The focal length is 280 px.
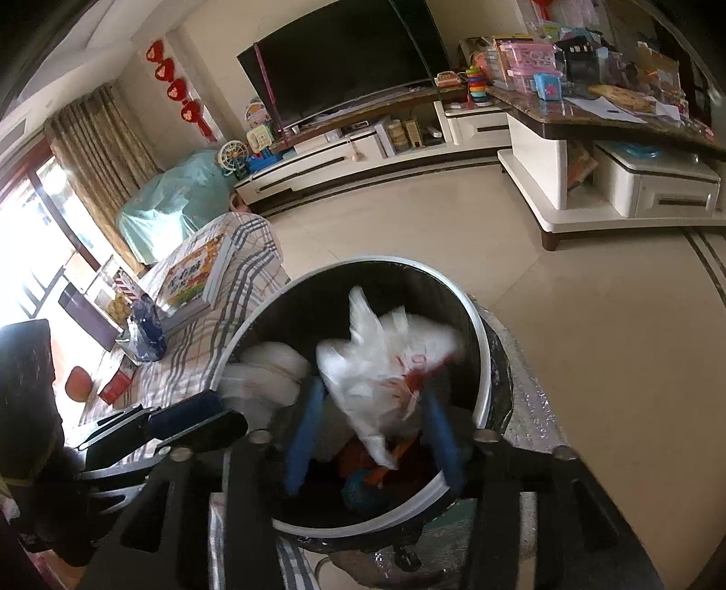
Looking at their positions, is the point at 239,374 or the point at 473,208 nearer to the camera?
the point at 239,374

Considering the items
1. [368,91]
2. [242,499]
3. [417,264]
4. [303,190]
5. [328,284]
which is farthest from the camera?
[303,190]

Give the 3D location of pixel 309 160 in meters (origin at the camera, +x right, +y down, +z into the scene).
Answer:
(-0.363, -0.922, 1.513)

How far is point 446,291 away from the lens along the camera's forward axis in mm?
170

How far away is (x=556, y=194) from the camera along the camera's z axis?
67.0 cm

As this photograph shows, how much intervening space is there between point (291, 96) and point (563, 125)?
1552 millimetres

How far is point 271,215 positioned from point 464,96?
4.869 ft

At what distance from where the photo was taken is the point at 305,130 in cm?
143.4

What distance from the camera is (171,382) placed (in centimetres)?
24.3

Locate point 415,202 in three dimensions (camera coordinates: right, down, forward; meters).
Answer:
(0.226, -0.520, 1.250)

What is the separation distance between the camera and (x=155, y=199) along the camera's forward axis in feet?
5.105

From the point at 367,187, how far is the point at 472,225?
2.623 ft

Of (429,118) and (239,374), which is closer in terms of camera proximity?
(239,374)

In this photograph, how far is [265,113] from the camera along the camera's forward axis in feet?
4.999

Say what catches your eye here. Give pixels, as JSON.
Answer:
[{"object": "white plastic bag", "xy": [385, 372]}]

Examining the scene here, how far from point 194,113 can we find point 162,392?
7.541 ft

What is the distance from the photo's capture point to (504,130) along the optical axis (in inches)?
43.05

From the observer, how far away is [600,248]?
2.166 feet
